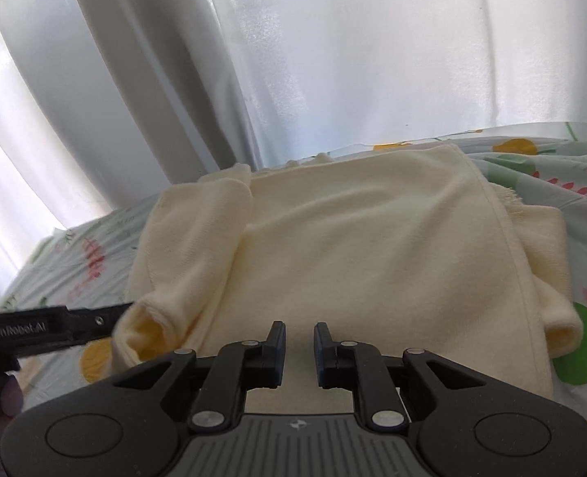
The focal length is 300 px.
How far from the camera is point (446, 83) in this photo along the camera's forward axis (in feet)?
1.043

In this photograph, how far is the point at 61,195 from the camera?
0.505 metres

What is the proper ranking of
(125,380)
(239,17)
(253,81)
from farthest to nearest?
1. (253,81)
2. (239,17)
3. (125,380)

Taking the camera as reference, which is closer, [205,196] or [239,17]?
[205,196]

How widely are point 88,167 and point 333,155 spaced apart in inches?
16.43

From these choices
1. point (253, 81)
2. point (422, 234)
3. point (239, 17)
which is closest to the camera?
point (422, 234)

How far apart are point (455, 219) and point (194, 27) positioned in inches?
14.20

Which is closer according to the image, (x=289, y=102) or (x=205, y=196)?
(x=205, y=196)

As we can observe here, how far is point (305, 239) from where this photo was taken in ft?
0.789

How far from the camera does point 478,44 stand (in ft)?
0.867

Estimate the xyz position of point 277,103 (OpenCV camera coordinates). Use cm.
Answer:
(-2.1, -17.7, 37.2)

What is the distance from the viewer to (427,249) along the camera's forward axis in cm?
19.7

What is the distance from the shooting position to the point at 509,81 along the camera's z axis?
0.284 metres

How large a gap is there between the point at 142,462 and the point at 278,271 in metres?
0.188

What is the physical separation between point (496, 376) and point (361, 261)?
0.120 meters

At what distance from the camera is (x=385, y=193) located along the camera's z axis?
10.08 inches

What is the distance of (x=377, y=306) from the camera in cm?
18.0

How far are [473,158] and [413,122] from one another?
5.03 inches

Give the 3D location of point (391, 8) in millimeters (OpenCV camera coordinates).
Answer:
(110, -267, 263)

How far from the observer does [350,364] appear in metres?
0.087

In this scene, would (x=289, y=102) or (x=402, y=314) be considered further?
(x=289, y=102)

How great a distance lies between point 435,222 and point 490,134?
0.778 ft

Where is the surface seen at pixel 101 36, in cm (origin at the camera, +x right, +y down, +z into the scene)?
(-24.3, -26.4, 26.7)
